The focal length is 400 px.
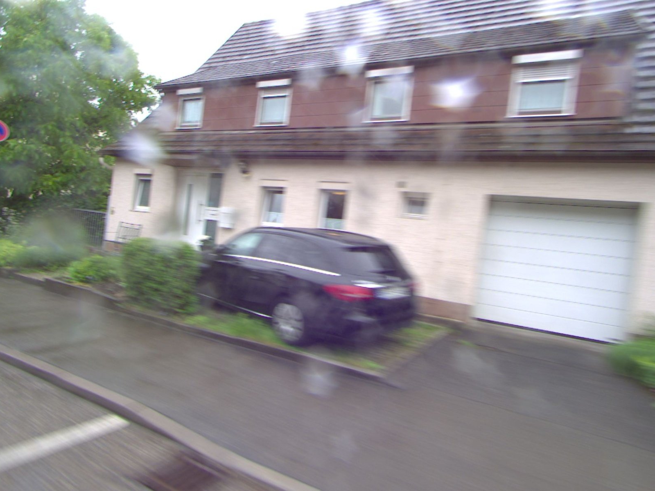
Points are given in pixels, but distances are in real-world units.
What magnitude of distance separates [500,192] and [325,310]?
4.09 meters

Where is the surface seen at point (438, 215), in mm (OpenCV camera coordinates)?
(2035, -518, 7430)

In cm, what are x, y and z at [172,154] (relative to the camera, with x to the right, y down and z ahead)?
(-394, -223, 1030)

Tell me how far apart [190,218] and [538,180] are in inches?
323

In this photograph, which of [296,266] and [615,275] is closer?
[296,266]

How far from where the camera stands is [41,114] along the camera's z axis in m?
13.4

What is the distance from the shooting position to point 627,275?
646 centimetres

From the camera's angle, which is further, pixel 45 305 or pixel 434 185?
pixel 434 185

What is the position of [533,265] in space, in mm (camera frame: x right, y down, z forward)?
(3591, 344, 7063)

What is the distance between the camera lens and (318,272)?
4912mm

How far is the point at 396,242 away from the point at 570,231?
293 cm

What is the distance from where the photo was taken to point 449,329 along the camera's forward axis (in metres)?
6.52

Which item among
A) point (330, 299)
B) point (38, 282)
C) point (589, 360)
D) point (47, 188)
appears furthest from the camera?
point (47, 188)

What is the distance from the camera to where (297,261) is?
519 cm

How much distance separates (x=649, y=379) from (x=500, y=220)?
3.28 meters

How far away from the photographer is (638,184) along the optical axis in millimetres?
6099

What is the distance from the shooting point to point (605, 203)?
254 inches

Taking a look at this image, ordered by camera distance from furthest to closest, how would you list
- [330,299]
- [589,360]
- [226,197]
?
[226,197]
[589,360]
[330,299]

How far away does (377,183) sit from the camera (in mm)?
8025

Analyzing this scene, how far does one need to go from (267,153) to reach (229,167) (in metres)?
1.50

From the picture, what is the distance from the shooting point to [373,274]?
190 inches

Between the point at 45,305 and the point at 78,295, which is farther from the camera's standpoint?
the point at 78,295

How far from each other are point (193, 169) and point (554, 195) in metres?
8.25
